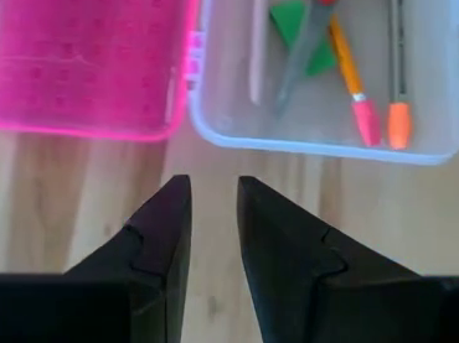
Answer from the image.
If the image is read out row by row starting from the top, is the green eraser at (287, 11) reached after the orange pencil at (367, 120)?
Answer:
No.
Which of the green eraser at (287, 11) or the orange pencil at (367, 120) does not have the other one to its left, from the camera's view?
Answer:
The green eraser.
Which direction, right or left as seen in the image, should the orange pencil at (367, 120) be nudged to get it farther from the green eraser at (287, 11)?
Answer:
Right.
